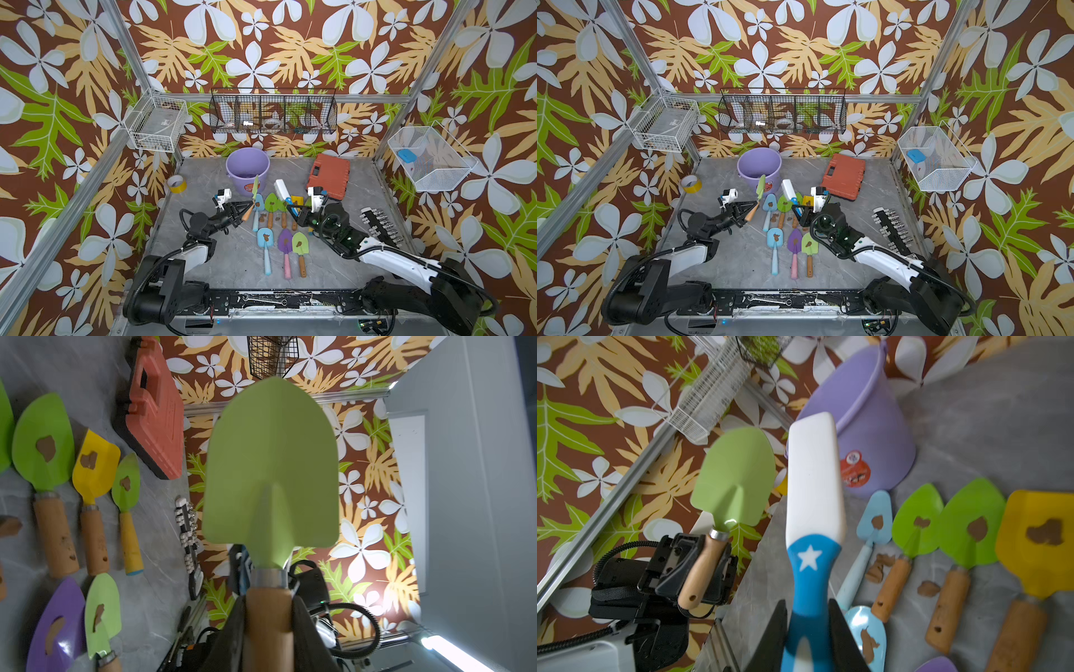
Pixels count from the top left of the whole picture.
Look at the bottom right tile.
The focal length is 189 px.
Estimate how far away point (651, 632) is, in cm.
26.0
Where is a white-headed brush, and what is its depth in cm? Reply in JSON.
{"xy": [813, 476], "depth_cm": 11.2}
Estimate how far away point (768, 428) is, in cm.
75.9
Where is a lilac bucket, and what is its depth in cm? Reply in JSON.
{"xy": [870, 431], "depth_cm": 27.7}
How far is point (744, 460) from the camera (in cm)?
19.1
